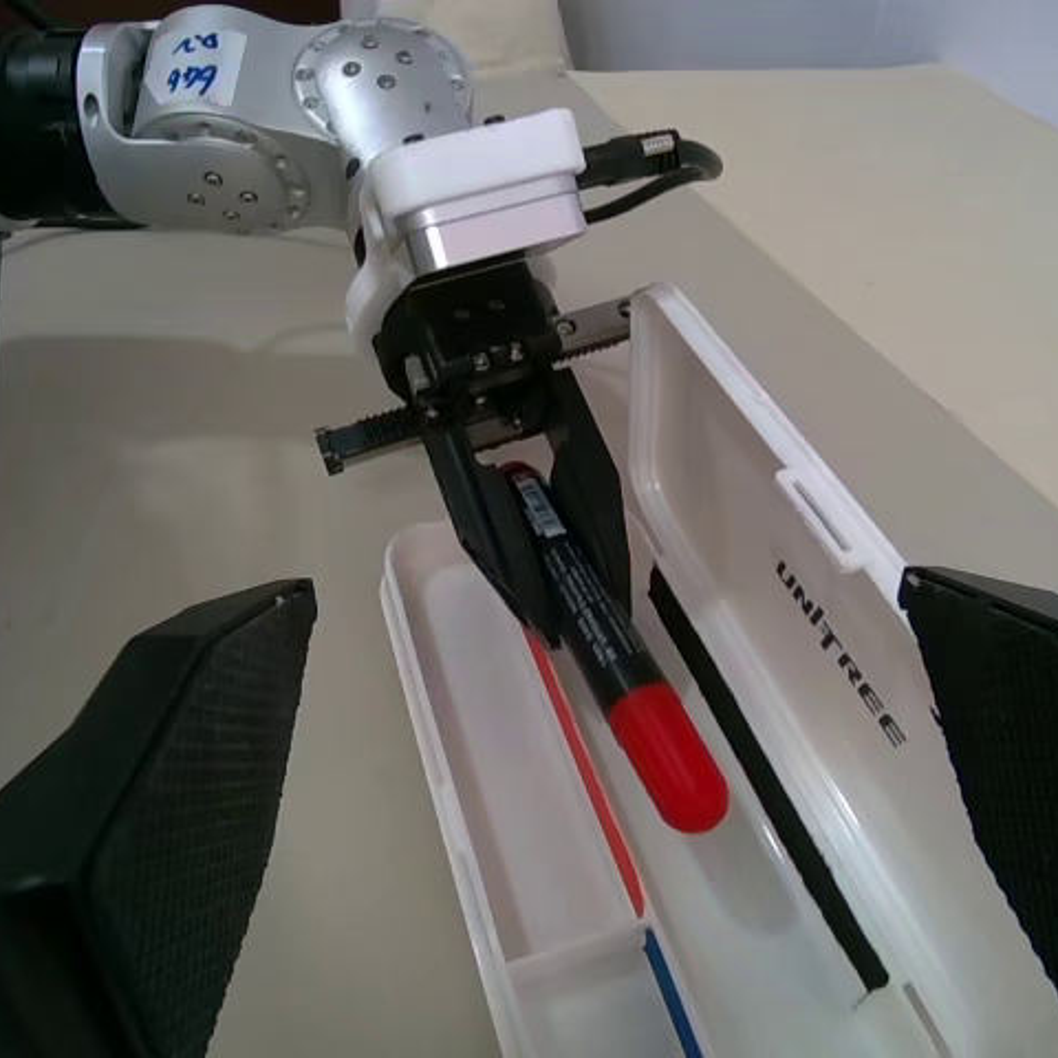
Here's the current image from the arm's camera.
- Estimate the physical length of the red marker from the picture.
- about 0.108 metres
- need width of the red marker
- about 0.016 metres
- Estimate the camera's range to the red marker.
- about 0.201 metres
